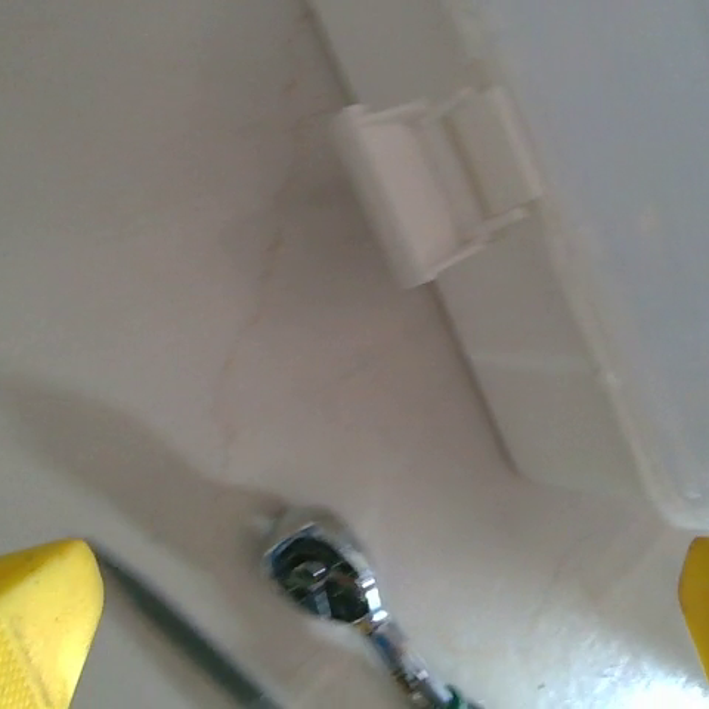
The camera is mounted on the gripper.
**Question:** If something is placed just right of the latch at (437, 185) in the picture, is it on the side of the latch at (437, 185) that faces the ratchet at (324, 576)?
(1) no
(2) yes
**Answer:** 1

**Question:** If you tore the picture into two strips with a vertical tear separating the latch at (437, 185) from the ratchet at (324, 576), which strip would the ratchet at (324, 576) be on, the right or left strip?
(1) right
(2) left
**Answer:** 2

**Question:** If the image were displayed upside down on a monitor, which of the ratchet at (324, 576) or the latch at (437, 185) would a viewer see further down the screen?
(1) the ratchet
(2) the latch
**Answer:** 2

